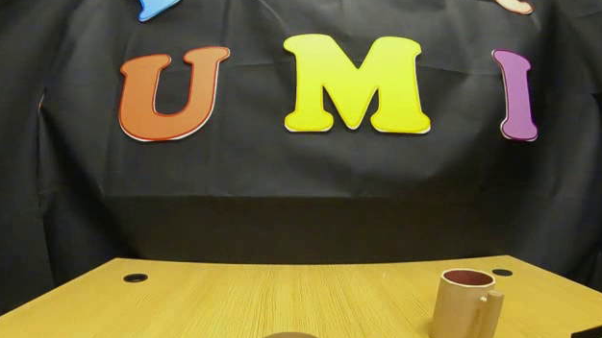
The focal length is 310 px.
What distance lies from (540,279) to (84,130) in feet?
3.823

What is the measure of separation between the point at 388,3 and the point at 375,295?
87.1 cm

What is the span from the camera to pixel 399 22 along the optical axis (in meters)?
0.757

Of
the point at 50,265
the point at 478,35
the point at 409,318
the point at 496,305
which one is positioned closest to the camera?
the point at 496,305

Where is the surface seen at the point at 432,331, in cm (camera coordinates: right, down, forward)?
(16.5, 21.3, 29.9)

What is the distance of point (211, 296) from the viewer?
0.440 meters

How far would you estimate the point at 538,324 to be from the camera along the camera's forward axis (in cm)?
28.7

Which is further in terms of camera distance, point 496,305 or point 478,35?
point 478,35

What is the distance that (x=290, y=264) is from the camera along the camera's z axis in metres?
0.683

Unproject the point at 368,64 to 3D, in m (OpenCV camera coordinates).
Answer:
(0.170, -0.307, 0.735)

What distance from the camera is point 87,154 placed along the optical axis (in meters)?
0.671

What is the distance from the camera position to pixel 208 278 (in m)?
0.528

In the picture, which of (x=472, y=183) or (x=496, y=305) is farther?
(x=472, y=183)

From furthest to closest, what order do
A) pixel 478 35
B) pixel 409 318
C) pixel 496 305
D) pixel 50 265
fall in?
pixel 478 35 > pixel 50 265 > pixel 409 318 > pixel 496 305

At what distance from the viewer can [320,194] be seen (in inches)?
27.38

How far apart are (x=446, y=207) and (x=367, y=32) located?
1.830 feet

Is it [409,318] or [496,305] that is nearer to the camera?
[496,305]

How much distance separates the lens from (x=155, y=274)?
0.539 metres

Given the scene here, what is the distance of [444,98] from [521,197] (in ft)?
1.182

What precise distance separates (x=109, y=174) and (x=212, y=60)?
1.390 ft

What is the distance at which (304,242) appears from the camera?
27.11 inches

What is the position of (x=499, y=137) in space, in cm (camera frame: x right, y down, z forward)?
(52.1, -12.2, 69.8)

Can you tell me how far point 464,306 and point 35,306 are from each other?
2.028 feet
